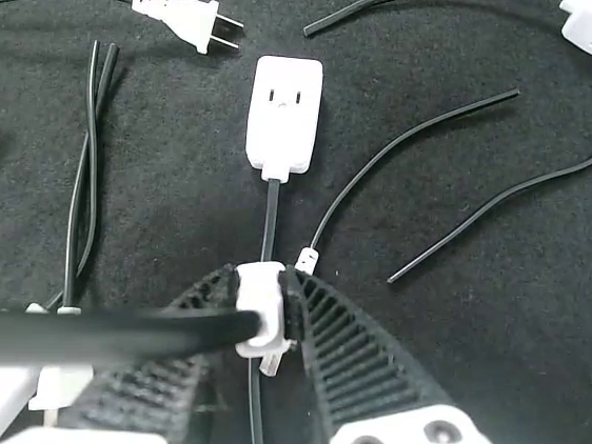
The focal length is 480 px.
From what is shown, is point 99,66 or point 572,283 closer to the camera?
point 572,283

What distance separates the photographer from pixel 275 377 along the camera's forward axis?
0.19 m

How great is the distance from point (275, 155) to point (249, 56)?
0.213 feet

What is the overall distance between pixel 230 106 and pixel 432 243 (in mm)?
113

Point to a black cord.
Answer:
(271,219)

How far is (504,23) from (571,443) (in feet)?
0.62

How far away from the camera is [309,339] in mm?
104

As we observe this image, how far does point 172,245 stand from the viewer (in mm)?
209

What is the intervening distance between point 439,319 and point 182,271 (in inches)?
4.30

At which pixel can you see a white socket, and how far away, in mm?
[283, 115], 205 mm

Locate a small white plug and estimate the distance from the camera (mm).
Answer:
(261, 315), 121 mm

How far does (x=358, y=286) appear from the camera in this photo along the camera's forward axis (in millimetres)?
201

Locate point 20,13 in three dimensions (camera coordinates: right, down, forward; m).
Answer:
(-0.143, -0.109, 0.249)

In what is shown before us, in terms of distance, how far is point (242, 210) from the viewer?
213mm

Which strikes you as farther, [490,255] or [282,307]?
[490,255]

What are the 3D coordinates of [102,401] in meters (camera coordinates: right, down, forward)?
(-0.034, 0.031, 0.084)

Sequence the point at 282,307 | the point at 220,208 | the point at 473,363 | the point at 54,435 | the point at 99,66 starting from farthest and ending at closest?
the point at 99,66 > the point at 220,208 > the point at 473,363 > the point at 282,307 > the point at 54,435

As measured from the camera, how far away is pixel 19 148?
8.87 inches

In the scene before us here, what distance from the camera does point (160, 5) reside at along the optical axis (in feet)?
0.74

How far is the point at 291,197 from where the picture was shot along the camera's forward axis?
21.4 cm
